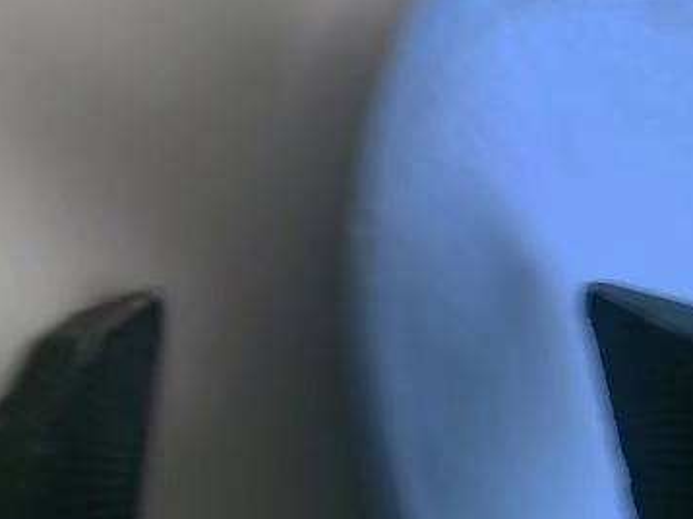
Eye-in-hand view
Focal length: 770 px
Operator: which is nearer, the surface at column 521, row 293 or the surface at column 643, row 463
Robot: surface at column 643, row 463
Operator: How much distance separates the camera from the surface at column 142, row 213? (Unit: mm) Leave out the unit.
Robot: 102
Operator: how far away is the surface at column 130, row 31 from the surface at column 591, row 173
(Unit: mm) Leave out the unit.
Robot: 91
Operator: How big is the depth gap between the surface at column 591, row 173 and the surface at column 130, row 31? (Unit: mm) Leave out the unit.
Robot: 43
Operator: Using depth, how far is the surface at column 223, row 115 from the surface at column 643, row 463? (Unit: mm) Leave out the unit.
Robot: 73
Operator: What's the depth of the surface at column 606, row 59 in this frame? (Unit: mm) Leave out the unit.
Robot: 164
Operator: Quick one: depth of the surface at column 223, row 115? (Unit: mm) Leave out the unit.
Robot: 113
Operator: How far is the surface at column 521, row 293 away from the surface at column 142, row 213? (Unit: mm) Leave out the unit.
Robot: 59
